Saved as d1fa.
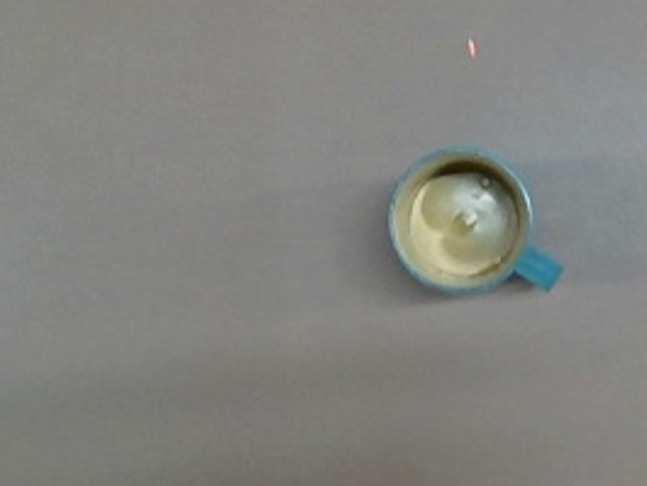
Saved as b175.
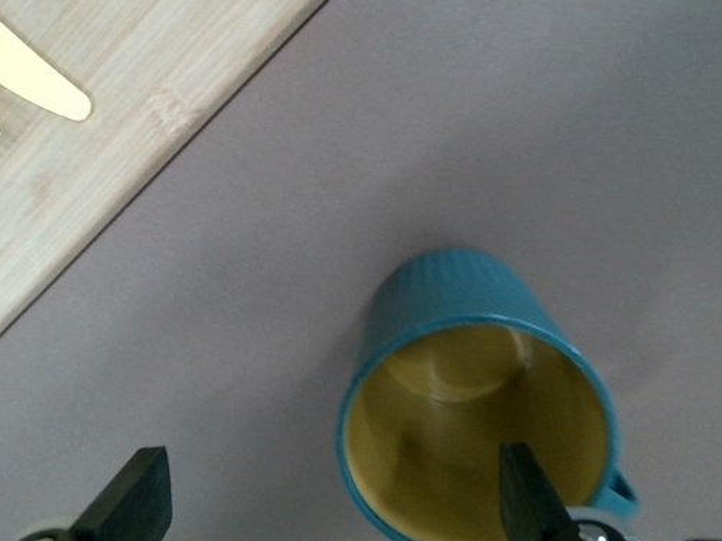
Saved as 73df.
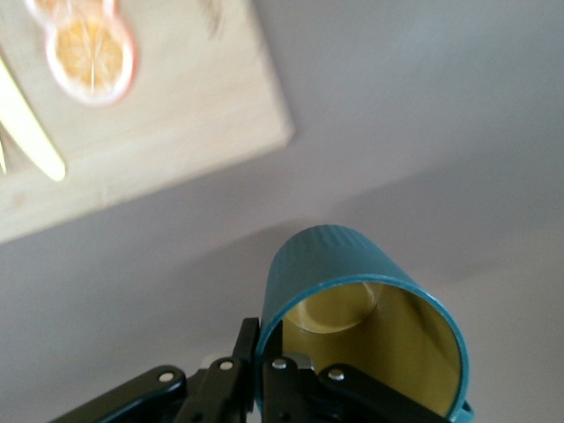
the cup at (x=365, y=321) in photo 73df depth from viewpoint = 20.8cm
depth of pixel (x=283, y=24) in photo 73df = 24.2cm
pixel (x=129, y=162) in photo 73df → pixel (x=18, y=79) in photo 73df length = 8.7cm
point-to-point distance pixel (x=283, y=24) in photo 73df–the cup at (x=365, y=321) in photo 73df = 21.0cm
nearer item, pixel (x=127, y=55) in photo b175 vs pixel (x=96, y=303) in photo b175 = pixel (x=127, y=55) in photo b175
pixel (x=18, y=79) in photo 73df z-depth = 22.8cm
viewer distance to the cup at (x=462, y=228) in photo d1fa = 61.2cm
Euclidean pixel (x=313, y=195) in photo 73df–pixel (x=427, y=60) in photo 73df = 13.1cm
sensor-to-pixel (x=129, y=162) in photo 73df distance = 24.8cm
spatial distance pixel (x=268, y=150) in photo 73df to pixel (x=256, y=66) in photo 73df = 5.9cm
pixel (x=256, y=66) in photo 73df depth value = 23.5cm
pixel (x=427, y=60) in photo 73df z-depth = 24.9cm
